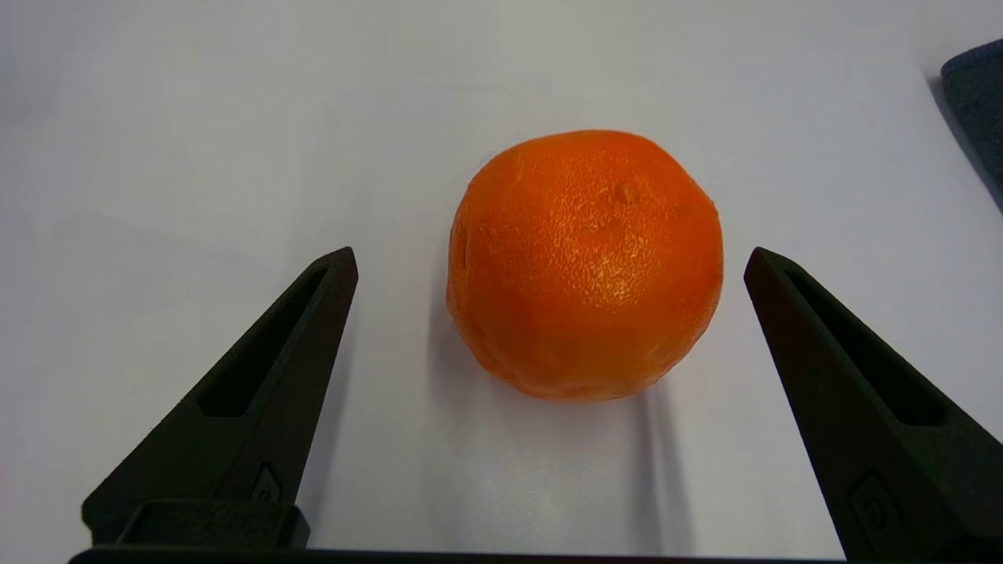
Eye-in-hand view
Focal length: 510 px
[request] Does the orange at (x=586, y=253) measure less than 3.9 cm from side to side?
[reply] No.
